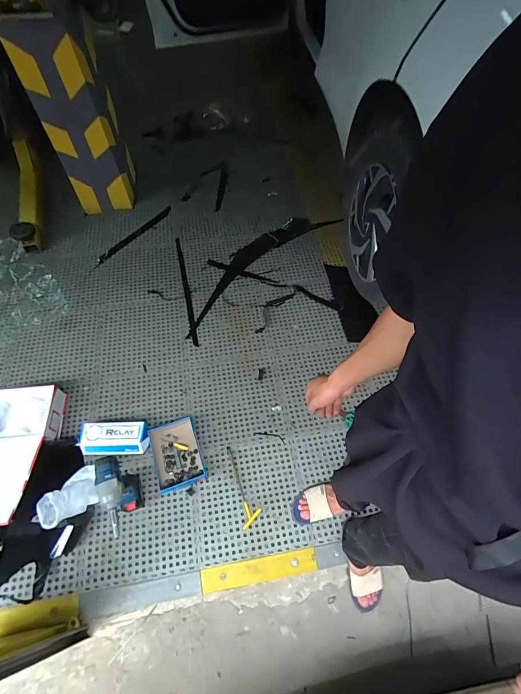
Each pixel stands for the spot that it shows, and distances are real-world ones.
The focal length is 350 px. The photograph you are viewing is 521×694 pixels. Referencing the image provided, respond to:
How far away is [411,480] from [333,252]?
163.4 cm

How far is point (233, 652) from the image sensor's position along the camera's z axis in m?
1.082

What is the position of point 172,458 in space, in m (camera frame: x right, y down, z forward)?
(-0.336, 0.426, 1.330)

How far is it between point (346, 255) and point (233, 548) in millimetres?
1472

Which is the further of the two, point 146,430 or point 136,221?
point 136,221

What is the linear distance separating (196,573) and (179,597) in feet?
0.280

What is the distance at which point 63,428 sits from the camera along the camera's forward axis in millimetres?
1365

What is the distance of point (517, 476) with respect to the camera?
303 millimetres

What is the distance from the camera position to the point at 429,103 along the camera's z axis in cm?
111.3

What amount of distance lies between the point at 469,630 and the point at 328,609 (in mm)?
459

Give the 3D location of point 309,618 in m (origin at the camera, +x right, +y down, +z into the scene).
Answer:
(0.159, 0.883, 1.127)

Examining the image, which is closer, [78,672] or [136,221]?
[78,672]

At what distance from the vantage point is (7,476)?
46.56 inches

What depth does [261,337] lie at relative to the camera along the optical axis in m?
1.626

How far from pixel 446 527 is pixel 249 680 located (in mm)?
1024

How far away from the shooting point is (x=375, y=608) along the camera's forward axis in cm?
113.4

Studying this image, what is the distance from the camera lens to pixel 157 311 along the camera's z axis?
66.76 inches

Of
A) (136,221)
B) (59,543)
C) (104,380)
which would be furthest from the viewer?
(136,221)

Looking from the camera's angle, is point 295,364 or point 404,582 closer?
point 404,582

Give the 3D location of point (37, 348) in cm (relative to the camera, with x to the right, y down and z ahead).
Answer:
(-103.2, 0.7, 160.7)

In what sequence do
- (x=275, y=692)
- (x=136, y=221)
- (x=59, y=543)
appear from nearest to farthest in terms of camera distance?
(x=275, y=692), (x=59, y=543), (x=136, y=221)

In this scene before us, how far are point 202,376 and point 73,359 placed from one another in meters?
0.597

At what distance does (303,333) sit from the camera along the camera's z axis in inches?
64.85
